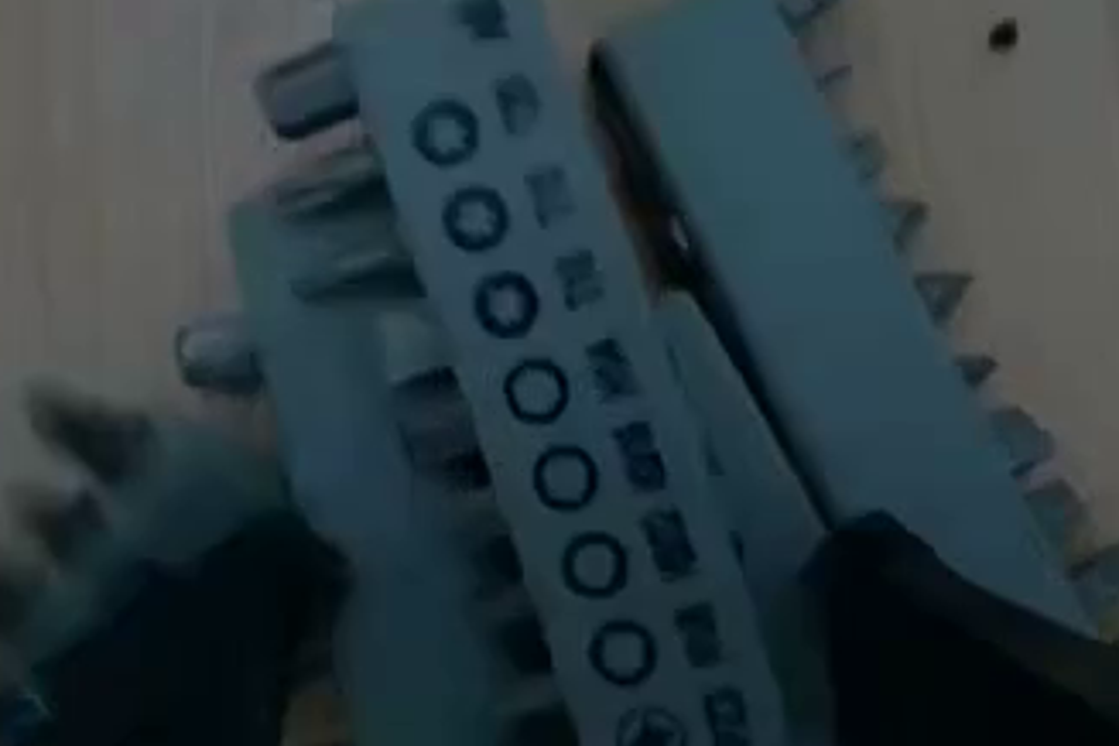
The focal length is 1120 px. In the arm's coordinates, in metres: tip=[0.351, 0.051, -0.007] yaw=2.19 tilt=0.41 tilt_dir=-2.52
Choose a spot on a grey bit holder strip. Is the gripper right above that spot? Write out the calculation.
Grey bit holder strip: pixel (497, 179)
Spot straight below the gripper: (556, 571)
Offset right in the image ≈ -0.006 m
Offset up in the image ≈ 0.036 m
Image right, in the arm's axes = (cos(yaw), sin(yaw)) = (cos(2.19), sin(2.19)) = (-0.580, 0.814)
Image up, in the arm's axes = (-sin(yaw), cos(yaw)) = (-0.814, -0.580)
Move = offset right * image right + offset up * image up = -0.006 * (-0.580, 0.814) + 0.036 * (-0.814, -0.580) = (-0.026, -0.026) m
Target = tip + move = (0.351, 0.051) + (-0.026, -0.026) = (0.325, 0.025) m
Distance to move = sqrt((-0.026)^2 + (-0.026)^2) = 0.037 m
Lined up (within 0.02 m)? 0.037 >= 0.02, so no
